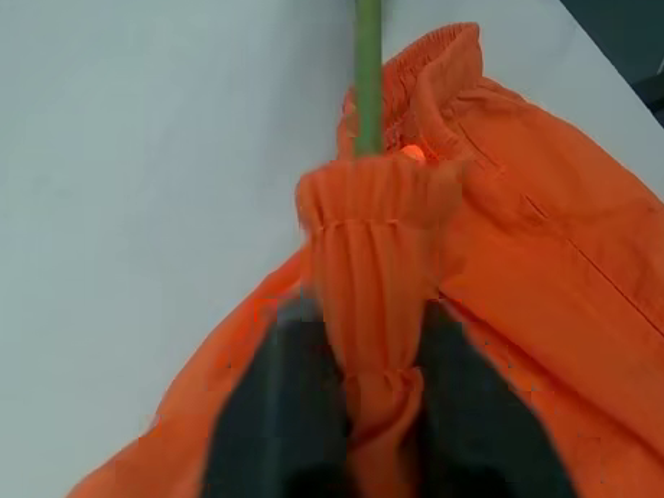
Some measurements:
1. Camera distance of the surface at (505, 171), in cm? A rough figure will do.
22cm
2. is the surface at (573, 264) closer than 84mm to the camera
no
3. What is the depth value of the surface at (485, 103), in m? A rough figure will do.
0.23m
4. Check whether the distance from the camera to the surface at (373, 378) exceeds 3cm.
yes
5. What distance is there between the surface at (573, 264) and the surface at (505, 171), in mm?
43mm
